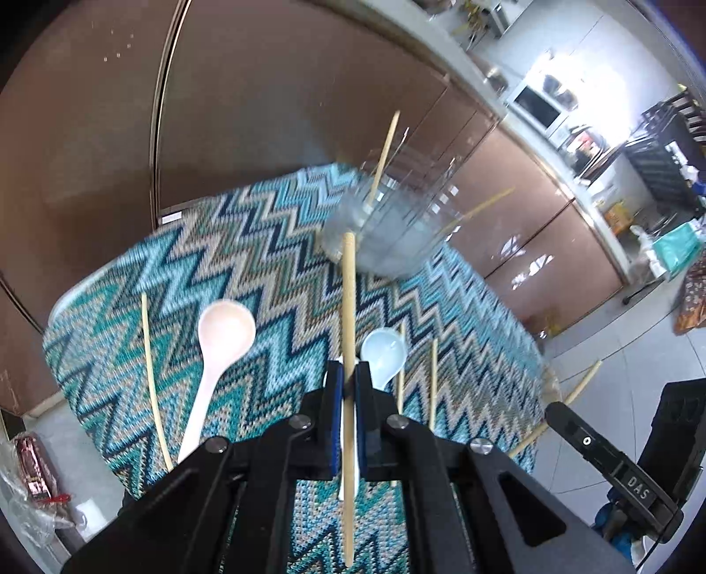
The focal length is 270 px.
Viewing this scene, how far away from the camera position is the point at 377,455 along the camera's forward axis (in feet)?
0.230

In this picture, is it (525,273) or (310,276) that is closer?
(310,276)

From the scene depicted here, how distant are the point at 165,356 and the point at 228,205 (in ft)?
0.652

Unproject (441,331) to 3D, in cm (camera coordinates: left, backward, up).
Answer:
(-12.8, -36.1, -4.8)

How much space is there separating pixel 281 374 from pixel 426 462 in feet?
0.621

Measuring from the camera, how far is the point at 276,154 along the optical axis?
0.367m

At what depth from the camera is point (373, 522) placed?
183mm

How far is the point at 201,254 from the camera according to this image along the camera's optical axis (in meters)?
0.251

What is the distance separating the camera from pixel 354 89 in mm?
335

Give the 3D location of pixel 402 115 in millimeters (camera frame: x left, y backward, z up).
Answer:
(-112, -473, 384)

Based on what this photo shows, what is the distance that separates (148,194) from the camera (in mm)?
249

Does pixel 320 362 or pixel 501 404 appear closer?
pixel 320 362

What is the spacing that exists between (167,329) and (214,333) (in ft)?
0.156

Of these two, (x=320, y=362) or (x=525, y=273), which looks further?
(x=525, y=273)

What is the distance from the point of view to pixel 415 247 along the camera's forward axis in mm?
314

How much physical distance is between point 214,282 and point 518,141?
1187mm

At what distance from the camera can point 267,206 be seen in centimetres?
33.3

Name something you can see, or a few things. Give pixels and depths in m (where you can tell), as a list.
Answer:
- clear plastic holder [388, 238]
- light blue spoon [384, 353]: 0.276 m
- pink spoon [224, 331]: 0.209 m
- bamboo chopstick [349, 310]: 0.124 m
